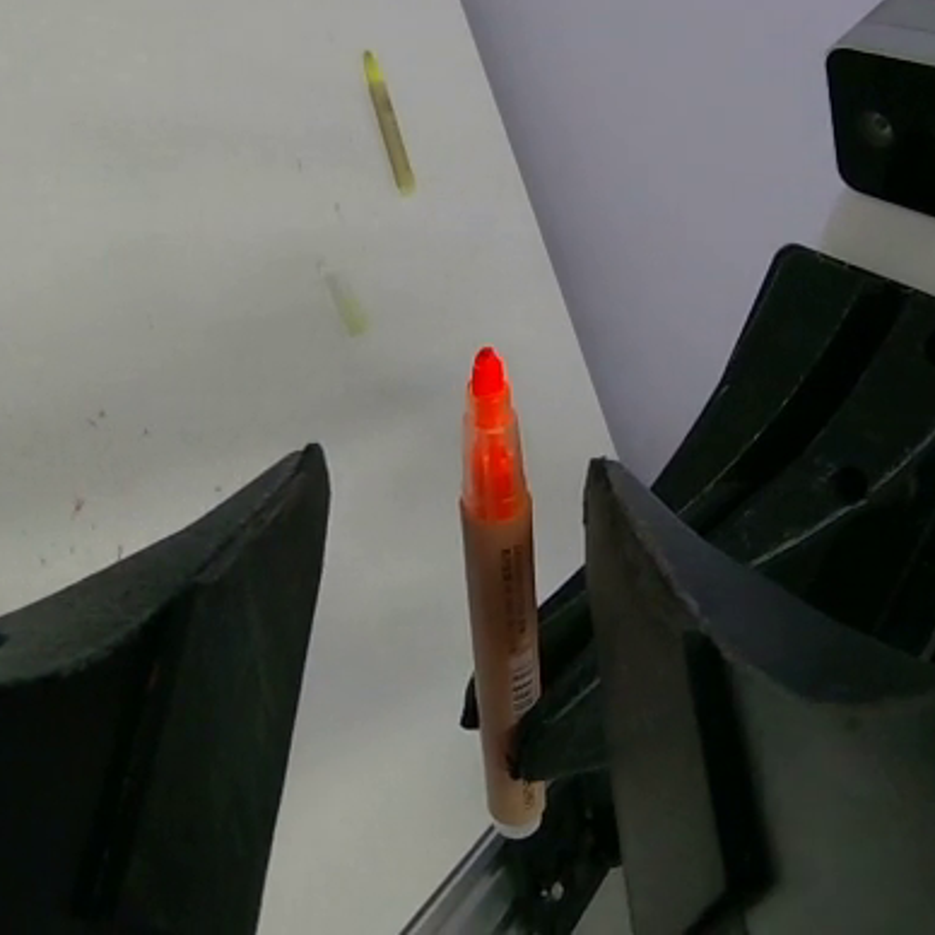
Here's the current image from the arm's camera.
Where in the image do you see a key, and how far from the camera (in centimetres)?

key not found

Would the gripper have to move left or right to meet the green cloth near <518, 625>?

not found

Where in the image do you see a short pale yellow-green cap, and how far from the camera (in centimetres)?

<345, 300>, 56.5 centimeters

